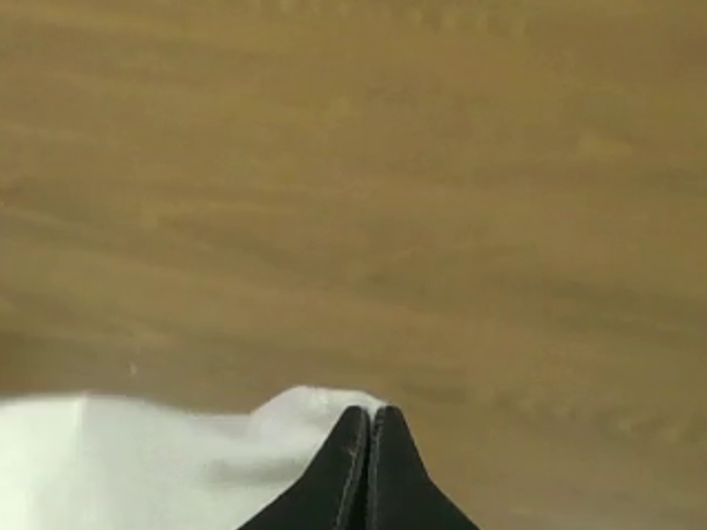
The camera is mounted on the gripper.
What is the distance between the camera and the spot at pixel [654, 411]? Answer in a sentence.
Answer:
The depth of the spot at pixel [654, 411] is 43.7 cm.
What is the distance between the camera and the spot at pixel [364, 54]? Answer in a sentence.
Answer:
The depth of the spot at pixel [364, 54] is 55.7 cm.
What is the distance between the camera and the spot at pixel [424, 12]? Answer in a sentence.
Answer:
The depth of the spot at pixel [424, 12] is 56.5 cm.
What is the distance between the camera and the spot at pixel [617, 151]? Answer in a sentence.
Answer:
The depth of the spot at pixel [617, 151] is 50.4 cm.
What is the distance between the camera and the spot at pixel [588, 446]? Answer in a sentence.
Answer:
The depth of the spot at pixel [588, 446] is 43.5 cm.
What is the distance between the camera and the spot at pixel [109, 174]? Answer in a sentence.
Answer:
The depth of the spot at pixel [109, 174] is 54.4 cm.
